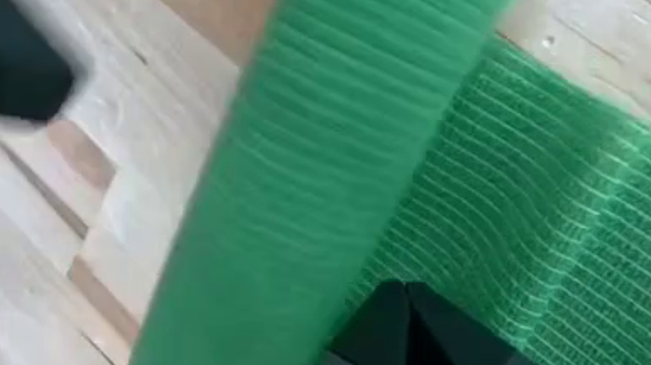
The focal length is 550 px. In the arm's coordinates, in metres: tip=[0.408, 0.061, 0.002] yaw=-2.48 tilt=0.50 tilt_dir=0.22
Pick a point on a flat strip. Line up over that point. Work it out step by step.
Flat strip: pixel (455, 269)
Spot straight below the gripper: (426, 288)
Gap right in the picture ~ 0.010 m
Gap up in the picture ~ 0.010 m
Picture right, in the arm's axes = (cos(yaw), sin(yaw)) = (cos(-2.48), sin(-2.48)) = (-0.789, -0.614)
Picture up, in the arm's axes = (-sin(yaw), cos(yaw)) = (0.614, -0.789)
Move = gap right * picture right + gap up * picture up = 0.010 * (-0.789, -0.614) + 0.010 * (0.614, -0.789) = (-0.002, -0.014) m
New position = tip + move = (0.408, 0.061) + (-0.002, -0.014) = (0.406, 0.047) m
Length of the move = sqrt((-0.002)**2 + (-0.014)**2) = 0.014 m
Lined up before the move (within 0.02 m)? 0.014 < 0.02, so yes
